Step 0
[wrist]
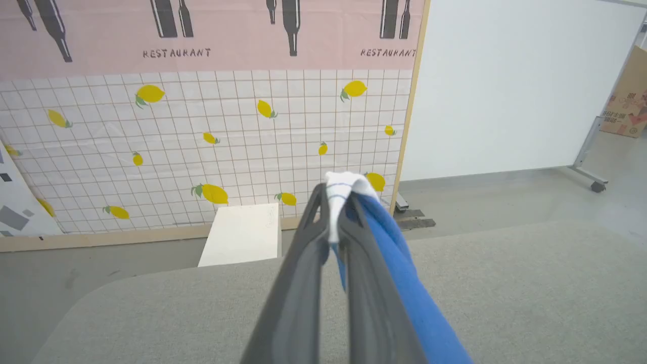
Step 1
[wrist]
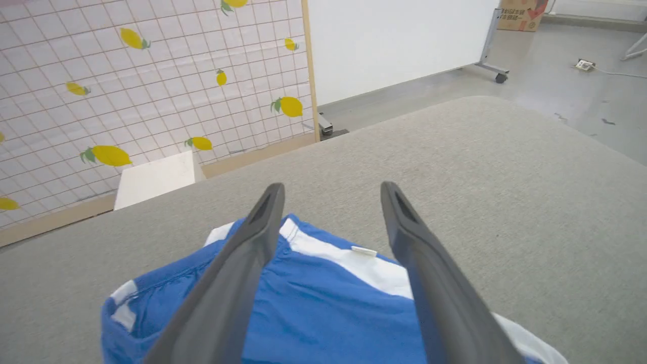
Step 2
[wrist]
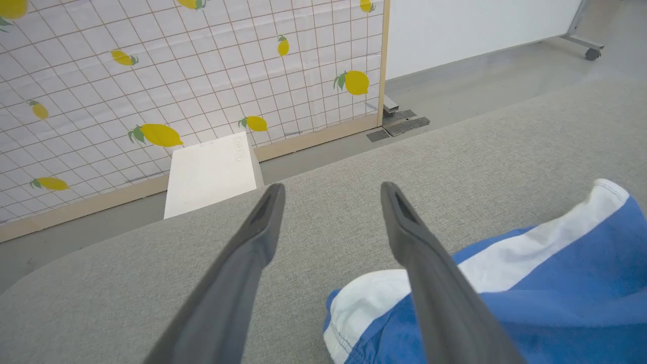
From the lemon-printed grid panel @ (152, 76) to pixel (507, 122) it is 71.9 centimetres.
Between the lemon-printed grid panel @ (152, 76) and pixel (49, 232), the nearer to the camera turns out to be the lemon-printed grid panel @ (152, 76).
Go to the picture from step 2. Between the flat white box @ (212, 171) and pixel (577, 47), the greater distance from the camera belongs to pixel (577, 47).
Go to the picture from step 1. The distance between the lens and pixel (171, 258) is 28.4 centimetres.
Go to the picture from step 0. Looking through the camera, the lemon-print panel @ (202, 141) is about 76.5 centimetres away.
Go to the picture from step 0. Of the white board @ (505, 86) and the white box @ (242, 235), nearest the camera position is the white box.
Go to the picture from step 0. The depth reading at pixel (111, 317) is 34.3 centimetres.
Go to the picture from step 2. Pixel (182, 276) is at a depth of 22.6 centimetres.
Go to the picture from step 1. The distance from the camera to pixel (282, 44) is 77.1 centimetres.
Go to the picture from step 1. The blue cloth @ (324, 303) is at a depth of 21.5 centimetres.
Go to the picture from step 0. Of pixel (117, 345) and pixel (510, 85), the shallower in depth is pixel (117, 345).
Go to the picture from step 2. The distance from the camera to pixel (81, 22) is 45.7 centimetres.
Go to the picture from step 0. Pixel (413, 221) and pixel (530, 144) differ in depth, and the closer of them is pixel (413, 221).
